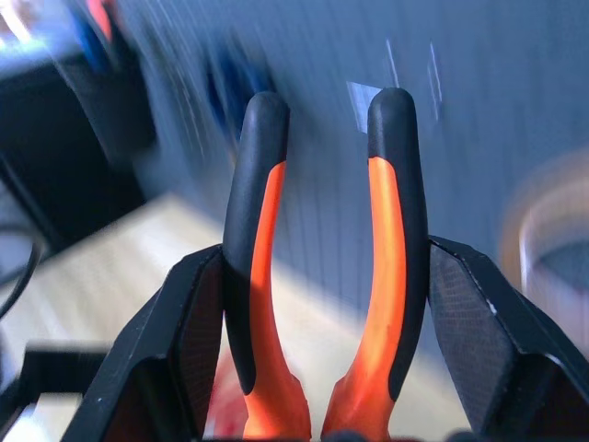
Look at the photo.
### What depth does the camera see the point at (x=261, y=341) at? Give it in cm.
Roughly 8.7 cm from the viewpoint.

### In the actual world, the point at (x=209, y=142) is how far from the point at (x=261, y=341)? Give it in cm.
roughly 35.9 cm

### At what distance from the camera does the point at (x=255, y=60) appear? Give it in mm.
294 mm or so.

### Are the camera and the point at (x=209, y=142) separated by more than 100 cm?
no

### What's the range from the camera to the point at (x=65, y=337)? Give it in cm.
45.2 cm.

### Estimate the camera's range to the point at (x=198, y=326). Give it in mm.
I'd estimate 73 mm.

